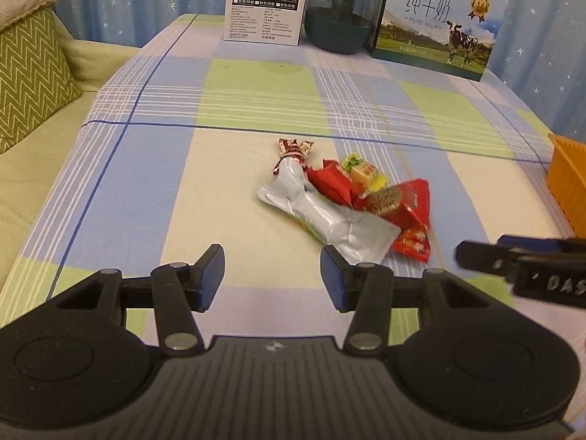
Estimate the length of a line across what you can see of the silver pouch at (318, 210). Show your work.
Actual size ~ 11.0 cm
Edges: (270, 180), (387, 253)
Size in pixels = sqrt((387 - 270)**2 + (253 - 180)**2) = 138 px
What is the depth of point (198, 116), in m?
0.337
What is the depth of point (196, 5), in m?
0.859
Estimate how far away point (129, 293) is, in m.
0.086
